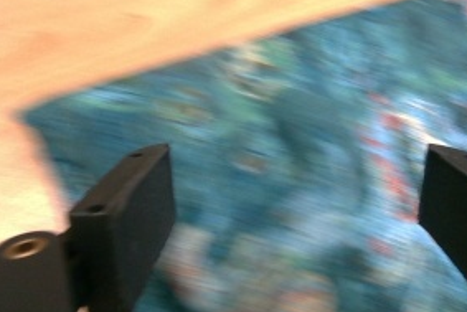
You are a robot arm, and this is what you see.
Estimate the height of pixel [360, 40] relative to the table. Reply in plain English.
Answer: Relative to the table, the height of pixel [360, 40] is 1.7 centimeters.
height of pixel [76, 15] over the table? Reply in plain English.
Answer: Relative to the table, the height of pixel [76, 15] is 0.0 centimeters.
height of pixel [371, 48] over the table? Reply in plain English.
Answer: Pixel [371, 48] is 1.7 centimeters above the table.
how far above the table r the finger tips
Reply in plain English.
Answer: The fingertips are 3.1 centimeters off the table.
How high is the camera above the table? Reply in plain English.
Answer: The camera is 12.9 centimeters above the table.
